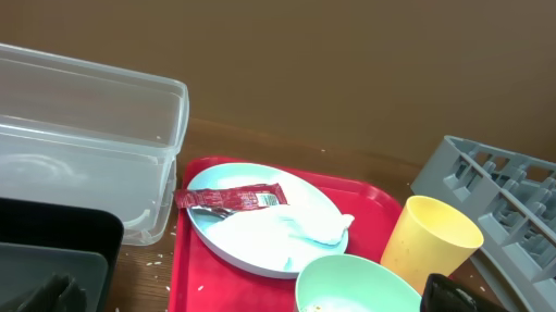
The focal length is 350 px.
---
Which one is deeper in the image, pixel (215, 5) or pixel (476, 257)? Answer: Pixel (215, 5).
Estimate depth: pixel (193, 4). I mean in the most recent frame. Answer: Approximately 0.523 meters.
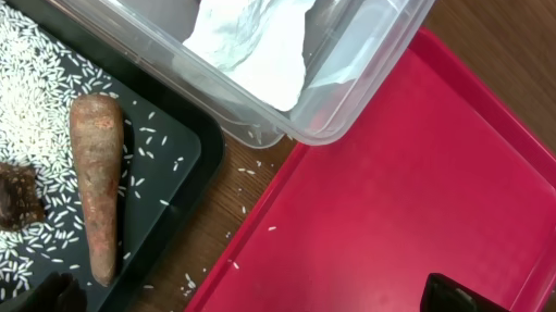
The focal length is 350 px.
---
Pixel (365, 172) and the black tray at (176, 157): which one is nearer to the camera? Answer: The black tray at (176, 157).
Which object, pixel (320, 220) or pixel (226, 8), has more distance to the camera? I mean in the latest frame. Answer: Pixel (320, 220).
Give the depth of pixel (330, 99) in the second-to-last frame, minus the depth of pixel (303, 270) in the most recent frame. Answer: 0.336 meters.
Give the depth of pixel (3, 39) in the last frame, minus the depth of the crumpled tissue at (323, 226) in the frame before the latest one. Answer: -0.185 meters.
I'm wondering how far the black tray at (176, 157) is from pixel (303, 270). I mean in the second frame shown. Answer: Approximately 0.136 meters.
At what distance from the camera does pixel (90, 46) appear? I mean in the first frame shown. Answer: Approximately 0.530 meters.
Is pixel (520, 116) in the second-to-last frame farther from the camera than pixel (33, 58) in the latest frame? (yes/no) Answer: Yes.
